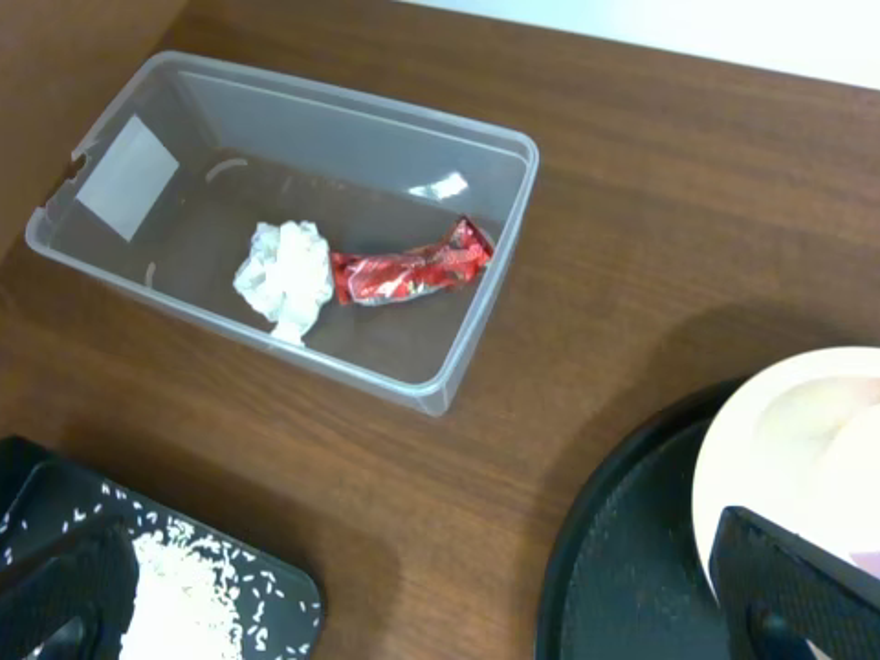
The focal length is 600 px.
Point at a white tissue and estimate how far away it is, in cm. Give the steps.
Position in the image: (283, 283)
Edges: (268, 319), (311, 222)
Span in pixels = √((311 − 268)² + (319 − 222)²) = 106 px
Physical span ≈ 8.2 cm
Distance from the camera = focal length × physical span ÷ span in pixels = 600 × 8.2 ÷ 106 = 46.4 cm
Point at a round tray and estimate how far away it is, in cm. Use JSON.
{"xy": [629, 605], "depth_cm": 35.4}
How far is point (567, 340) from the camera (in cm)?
42.9
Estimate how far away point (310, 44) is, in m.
0.579
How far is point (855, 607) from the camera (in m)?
0.065
